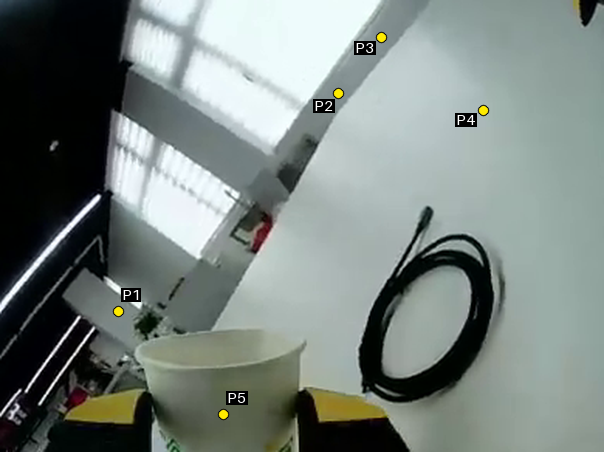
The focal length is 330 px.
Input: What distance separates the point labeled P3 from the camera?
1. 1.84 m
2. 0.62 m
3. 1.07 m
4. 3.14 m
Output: 1. 1.84 m
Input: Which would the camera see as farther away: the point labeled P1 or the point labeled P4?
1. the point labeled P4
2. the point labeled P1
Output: 2. the point labeled P1
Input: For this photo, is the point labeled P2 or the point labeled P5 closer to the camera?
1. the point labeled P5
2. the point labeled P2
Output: 1. the point labeled P5
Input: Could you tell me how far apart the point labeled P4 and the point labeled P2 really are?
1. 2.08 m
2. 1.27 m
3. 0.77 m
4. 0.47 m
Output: 1. 2.08 m
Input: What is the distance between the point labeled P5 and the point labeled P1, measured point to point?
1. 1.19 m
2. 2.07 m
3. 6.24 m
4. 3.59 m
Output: 3. 6.24 m
